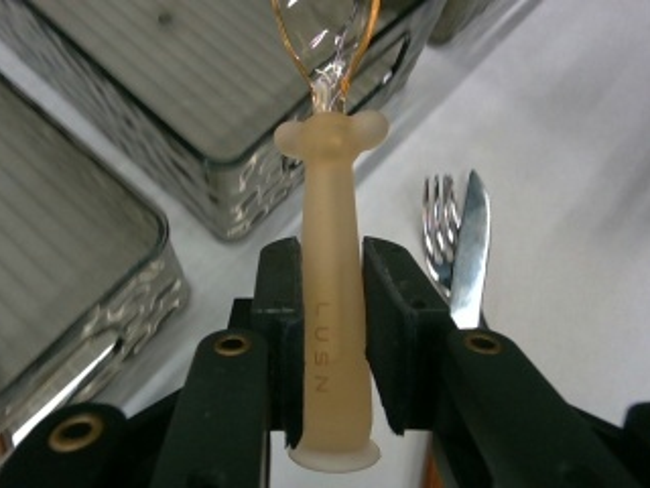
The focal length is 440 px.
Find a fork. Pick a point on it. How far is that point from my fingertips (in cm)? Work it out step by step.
Where the fingertips would meet: pixel (331, 273), depth ≈ 11.4 cm
Fork: pixel (441, 220), depth ≈ 23.0 cm
Forward = object depth - fingertip depth = 23.0 - 11.4 = 11.6 cm
Right of the fingertips ≈ 6.7 cm
Down from the fingertips ≈ -2.0 cm
Distance = √(forward² + right² + down²) = √(11.6² + 6.7² + (-2.0)²) = 13.5 cm
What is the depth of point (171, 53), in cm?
25.0
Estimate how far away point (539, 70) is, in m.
0.276
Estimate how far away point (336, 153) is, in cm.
8.6
